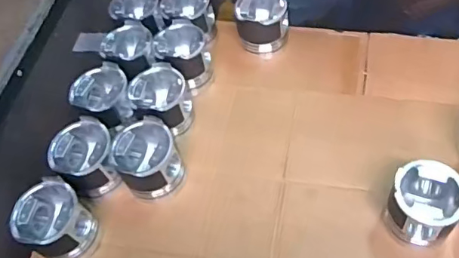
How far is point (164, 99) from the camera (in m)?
0.82
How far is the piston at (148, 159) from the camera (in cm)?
79.6
